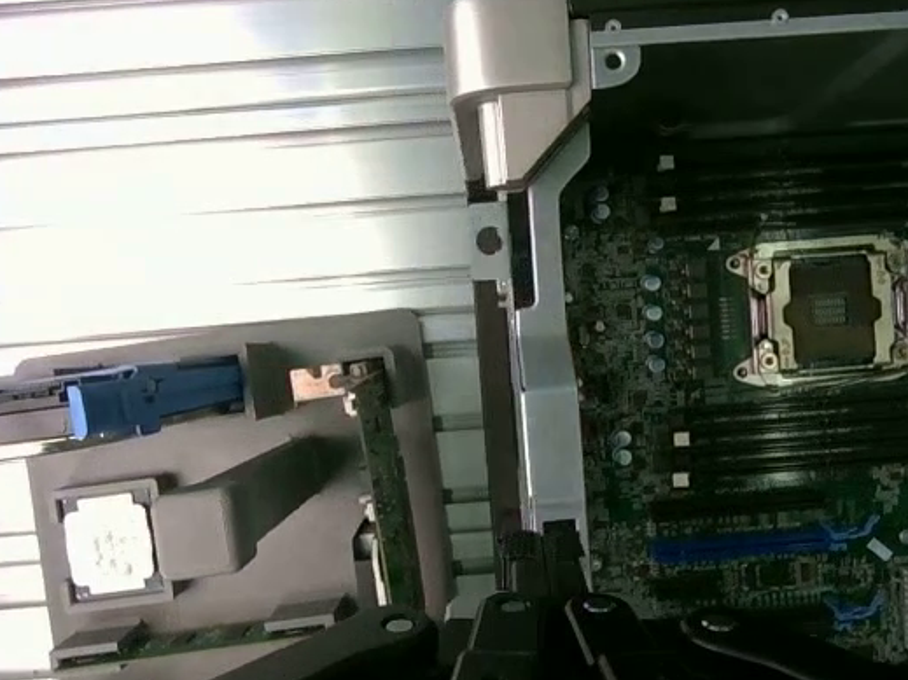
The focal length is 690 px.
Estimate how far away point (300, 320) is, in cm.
36.6
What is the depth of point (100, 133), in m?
0.368
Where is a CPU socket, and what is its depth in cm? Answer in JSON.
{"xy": [830, 298], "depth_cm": 35.2}
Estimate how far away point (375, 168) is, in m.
0.369
